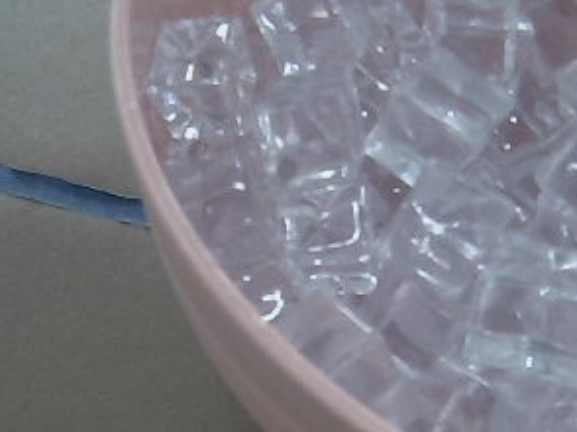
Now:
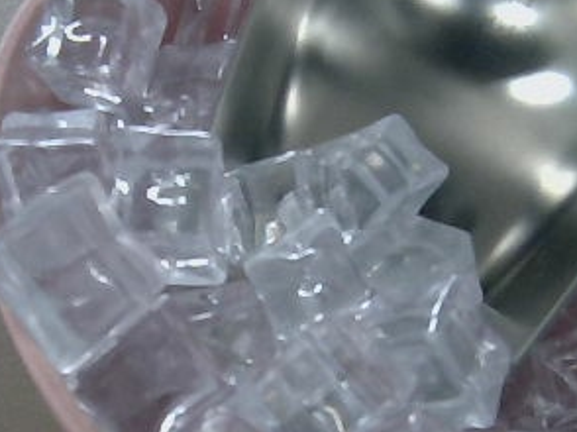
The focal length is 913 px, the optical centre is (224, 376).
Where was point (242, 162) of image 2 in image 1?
moved
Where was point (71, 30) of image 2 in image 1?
moved
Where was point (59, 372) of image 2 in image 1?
moved
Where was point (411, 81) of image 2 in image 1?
moved
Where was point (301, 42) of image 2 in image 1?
moved
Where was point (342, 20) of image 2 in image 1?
moved
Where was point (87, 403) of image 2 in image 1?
moved
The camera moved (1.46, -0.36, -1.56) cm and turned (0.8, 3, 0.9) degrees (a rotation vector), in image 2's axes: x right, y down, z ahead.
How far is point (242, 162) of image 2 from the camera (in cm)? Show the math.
Match in image 1: it moved, so can't triangulate
Estimated depth ≈ 20.5 cm
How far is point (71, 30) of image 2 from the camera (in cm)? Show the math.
Match in image 1: it moved, so can't triangulate
Estimated depth ≈ 19.8 cm
